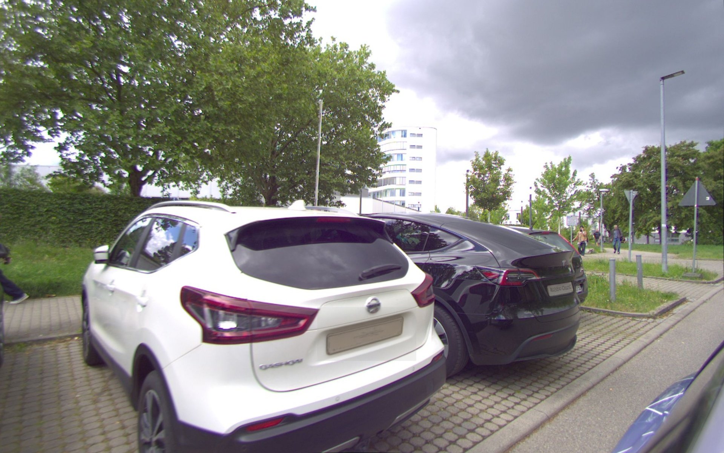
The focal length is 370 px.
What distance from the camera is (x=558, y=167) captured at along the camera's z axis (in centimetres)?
2629

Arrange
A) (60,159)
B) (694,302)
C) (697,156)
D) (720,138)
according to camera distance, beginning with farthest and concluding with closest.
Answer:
(720,138) > (697,156) > (60,159) > (694,302)

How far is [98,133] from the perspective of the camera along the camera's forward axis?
11.0 m

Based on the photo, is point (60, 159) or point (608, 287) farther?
point (60, 159)

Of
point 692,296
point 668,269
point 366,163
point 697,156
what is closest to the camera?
point 692,296

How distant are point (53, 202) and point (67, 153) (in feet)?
11.7

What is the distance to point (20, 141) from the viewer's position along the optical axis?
12372mm

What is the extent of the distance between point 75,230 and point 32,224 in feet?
3.33

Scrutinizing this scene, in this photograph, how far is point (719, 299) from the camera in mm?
7923

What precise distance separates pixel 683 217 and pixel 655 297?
1646 inches

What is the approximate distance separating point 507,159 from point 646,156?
27115 mm

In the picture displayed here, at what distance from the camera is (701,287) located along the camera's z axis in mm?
9262

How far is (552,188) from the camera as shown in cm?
2616

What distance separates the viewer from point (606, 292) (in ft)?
23.8

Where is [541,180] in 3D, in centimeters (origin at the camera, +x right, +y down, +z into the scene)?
(1311, -283, 2662)

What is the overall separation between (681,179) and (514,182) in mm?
24113

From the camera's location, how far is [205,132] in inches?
459

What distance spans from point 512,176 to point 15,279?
1960cm

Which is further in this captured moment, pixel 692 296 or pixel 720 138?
pixel 720 138

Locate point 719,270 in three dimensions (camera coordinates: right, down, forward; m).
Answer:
(12.66, 1.63, 13.07)

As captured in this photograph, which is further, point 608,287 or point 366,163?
point 366,163

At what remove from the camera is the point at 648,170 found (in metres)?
35.6

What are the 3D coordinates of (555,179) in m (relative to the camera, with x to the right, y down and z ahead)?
(13.78, -2.85, 26.06)
